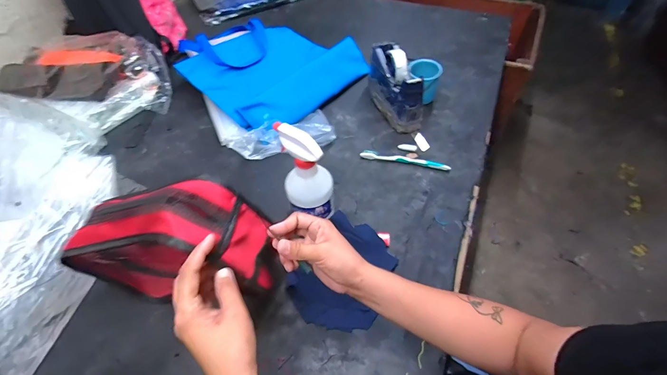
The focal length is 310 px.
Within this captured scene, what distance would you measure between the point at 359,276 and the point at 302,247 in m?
0.075

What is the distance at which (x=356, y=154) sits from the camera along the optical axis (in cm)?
65.9

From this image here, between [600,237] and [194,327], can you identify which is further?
[600,237]

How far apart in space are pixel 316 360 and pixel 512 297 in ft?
3.817

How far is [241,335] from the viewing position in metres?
0.279

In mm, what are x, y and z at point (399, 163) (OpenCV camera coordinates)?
(136, -50, 638)

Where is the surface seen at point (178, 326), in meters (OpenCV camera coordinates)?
(-0.139, 0.125, 0.277)

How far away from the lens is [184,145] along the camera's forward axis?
0.700 meters

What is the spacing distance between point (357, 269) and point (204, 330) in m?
0.168

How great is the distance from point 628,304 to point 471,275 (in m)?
0.592

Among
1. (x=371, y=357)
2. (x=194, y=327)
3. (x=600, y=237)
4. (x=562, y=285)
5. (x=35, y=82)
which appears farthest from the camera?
(x=600, y=237)

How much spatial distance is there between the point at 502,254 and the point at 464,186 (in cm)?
92.8

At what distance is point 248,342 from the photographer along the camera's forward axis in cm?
28.2

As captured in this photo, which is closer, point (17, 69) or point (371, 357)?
point (371, 357)

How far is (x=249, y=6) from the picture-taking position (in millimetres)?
1093

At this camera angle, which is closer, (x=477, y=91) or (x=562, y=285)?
(x=477, y=91)

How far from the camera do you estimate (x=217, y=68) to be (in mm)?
802

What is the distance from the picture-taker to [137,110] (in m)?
0.765

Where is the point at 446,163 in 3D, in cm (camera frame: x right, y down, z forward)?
(23.5, -5.0, 64.0)

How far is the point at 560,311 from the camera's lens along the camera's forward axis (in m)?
1.212

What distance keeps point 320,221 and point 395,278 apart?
0.367 ft

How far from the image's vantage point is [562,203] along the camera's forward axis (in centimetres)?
149.8

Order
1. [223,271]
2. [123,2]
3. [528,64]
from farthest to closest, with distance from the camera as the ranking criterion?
[528,64]
[123,2]
[223,271]
